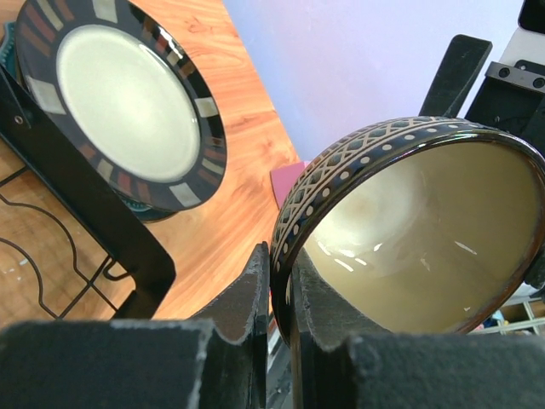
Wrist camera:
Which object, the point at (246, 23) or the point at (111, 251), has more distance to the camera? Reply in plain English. Of the point at (246, 23) and the point at (111, 251), the one sitting further away is the point at (246, 23).
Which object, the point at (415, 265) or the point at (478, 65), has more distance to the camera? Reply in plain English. Of the point at (415, 265) and the point at (478, 65), the one sitting further away is the point at (478, 65).
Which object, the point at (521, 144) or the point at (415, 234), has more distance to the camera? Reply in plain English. Of the point at (521, 144) and the point at (415, 234), the one sitting further away is the point at (415, 234).
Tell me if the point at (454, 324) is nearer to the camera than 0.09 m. No
